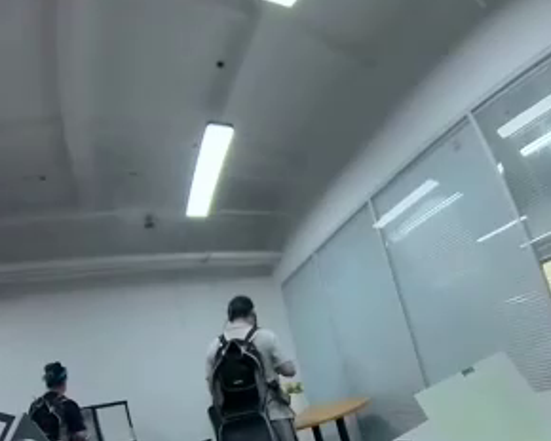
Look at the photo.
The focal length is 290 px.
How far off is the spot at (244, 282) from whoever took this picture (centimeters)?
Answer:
415.3
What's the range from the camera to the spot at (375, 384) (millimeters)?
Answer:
2126
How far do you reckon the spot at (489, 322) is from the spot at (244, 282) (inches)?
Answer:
132.1
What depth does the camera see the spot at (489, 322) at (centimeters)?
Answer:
124.9
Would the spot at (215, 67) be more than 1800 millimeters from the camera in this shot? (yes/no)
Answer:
Yes
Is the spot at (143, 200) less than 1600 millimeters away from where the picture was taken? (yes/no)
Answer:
No
